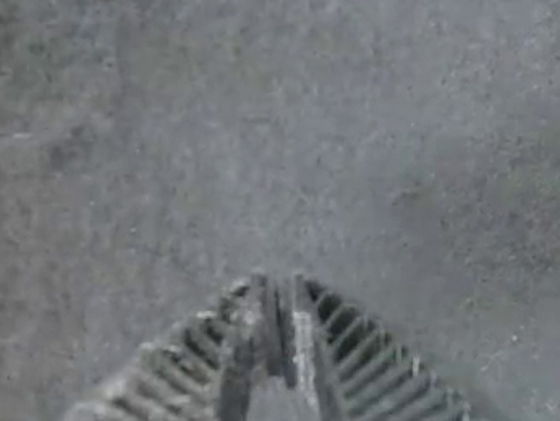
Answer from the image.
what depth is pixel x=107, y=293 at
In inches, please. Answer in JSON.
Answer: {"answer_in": 6.7}
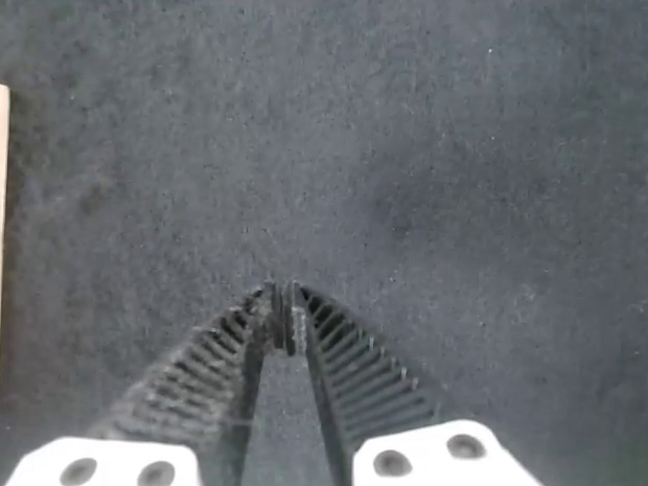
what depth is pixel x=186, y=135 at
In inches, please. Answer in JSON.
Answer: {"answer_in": 6.4}
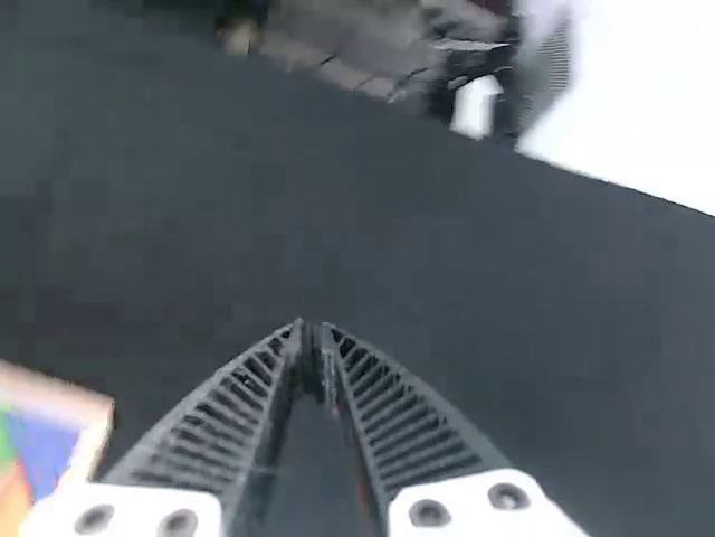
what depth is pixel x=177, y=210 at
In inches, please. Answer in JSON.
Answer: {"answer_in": 14.8}
